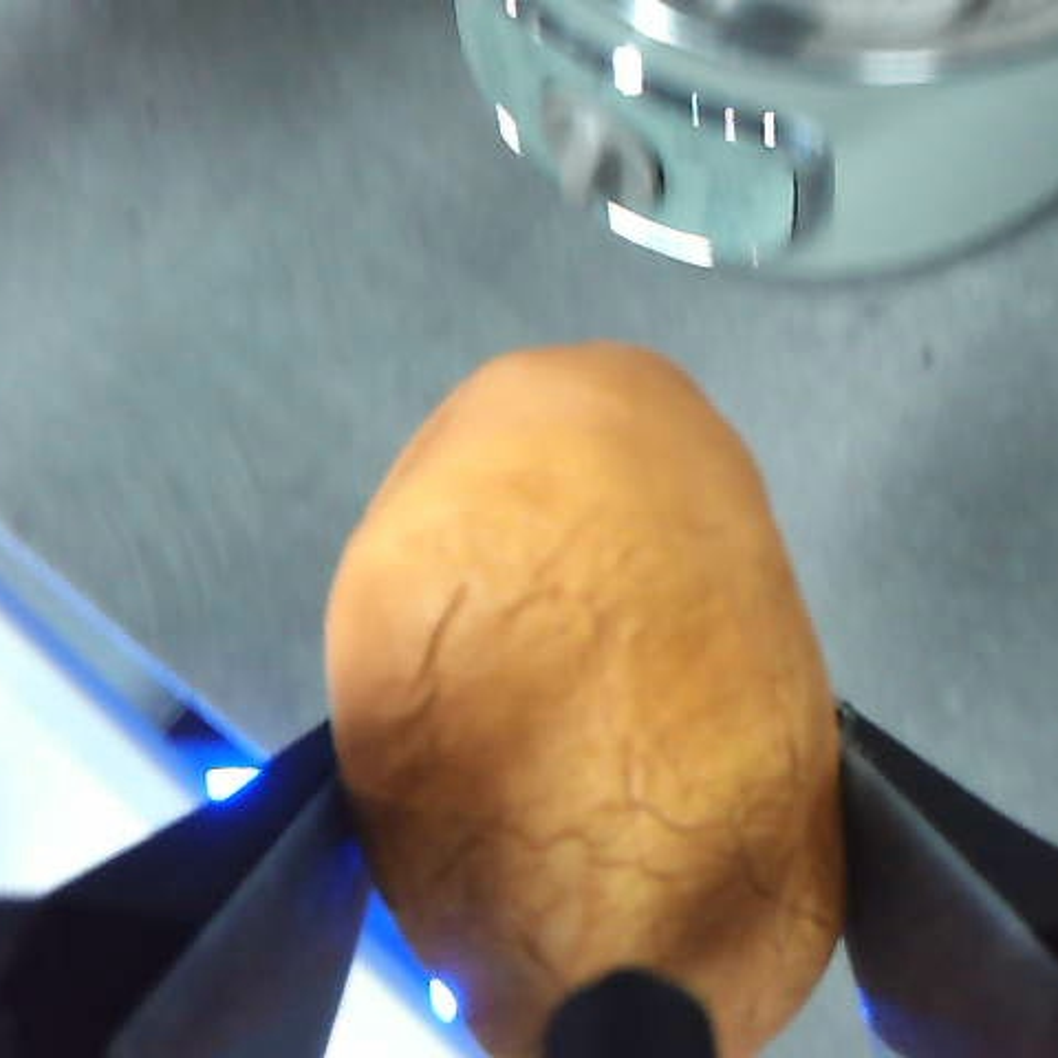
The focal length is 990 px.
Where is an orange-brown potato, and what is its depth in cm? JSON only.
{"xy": [589, 730], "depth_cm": 8.9}
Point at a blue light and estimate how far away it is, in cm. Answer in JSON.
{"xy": [27, 730], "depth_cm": 35.9}
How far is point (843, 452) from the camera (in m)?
0.353
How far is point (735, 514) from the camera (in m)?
0.103
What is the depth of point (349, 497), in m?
0.362
